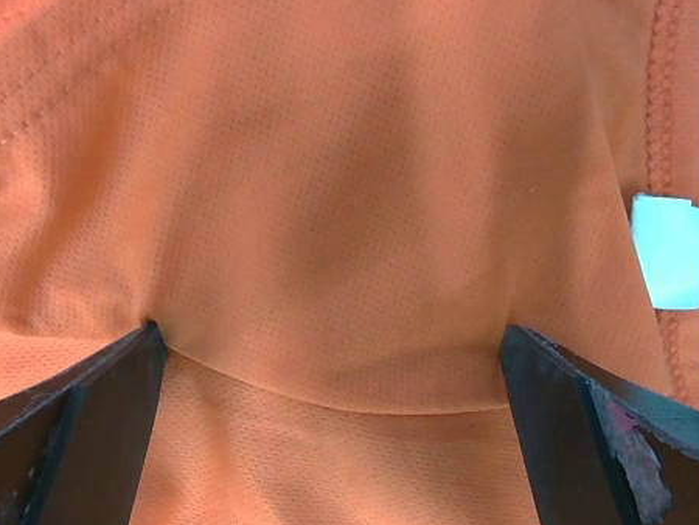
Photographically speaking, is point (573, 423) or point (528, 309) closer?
point (573, 423)

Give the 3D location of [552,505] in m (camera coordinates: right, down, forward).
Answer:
(0.039, 0.047, 0.119)

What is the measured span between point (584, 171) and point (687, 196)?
0.029m

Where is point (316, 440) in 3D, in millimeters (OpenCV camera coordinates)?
(-8, 43, 148)

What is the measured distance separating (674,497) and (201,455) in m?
0.109

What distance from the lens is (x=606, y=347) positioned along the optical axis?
0.143 metres

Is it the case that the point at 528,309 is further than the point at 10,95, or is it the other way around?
the point at 528,309

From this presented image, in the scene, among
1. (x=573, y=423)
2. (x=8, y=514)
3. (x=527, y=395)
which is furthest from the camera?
(x=527, y=395)

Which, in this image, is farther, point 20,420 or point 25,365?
point 25,365

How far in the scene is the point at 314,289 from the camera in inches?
5.45

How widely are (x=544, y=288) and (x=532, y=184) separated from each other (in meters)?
0.025

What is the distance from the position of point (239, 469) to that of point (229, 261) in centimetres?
5.3

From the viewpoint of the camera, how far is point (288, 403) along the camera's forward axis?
0.146 m

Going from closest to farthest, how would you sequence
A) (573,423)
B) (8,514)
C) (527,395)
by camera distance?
(8,514) < (573,423) < (527,395)

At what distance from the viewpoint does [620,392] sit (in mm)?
101

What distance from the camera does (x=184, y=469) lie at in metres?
0.151

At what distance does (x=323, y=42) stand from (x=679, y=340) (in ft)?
0.367

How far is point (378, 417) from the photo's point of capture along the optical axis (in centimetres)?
14.7

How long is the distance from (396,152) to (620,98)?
0.054m

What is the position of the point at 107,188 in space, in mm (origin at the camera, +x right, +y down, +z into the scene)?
(-53, -16, 132)

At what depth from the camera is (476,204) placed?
0.137m

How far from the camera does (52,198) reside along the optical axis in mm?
128

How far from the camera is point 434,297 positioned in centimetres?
14.1
